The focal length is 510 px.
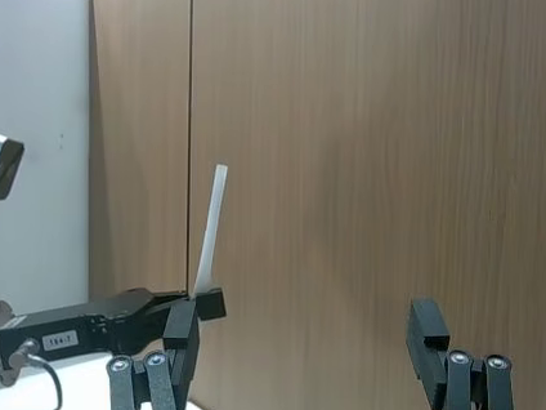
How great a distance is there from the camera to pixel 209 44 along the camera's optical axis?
2.097 feet

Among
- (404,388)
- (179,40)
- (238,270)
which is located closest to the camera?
(404,388)

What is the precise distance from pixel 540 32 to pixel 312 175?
0.776ft

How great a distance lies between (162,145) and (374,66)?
38.3 cm

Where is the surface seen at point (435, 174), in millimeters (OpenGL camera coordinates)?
(130, 24, -408)

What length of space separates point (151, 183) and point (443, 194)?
0.486m

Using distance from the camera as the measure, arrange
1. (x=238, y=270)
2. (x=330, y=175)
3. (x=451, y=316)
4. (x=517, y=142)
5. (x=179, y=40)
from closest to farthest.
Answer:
(x=517, y=142)
(x=451, y=316)
(x=330, y=175)
(x=238, y=270)
(x=179, y=40)

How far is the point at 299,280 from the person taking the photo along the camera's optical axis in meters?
0.533

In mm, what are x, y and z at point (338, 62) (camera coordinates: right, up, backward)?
(61, 134, -480)

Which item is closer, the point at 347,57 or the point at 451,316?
the point at 451,316

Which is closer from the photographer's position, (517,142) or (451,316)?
(517,142)

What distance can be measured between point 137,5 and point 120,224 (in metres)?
0.352

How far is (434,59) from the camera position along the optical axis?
404mm

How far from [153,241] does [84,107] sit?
0.328 meters

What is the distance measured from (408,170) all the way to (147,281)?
0.501 meters

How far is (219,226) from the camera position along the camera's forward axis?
637 millimetres

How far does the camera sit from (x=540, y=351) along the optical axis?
353 mm

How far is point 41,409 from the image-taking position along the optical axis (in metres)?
0.669

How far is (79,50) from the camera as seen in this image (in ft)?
2.995

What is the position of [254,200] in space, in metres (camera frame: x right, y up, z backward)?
(-0.021, 0.005, -0.584)

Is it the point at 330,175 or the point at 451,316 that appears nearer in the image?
the point at 451,316

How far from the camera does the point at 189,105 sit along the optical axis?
2.230ft

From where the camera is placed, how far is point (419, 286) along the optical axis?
0.424 meters
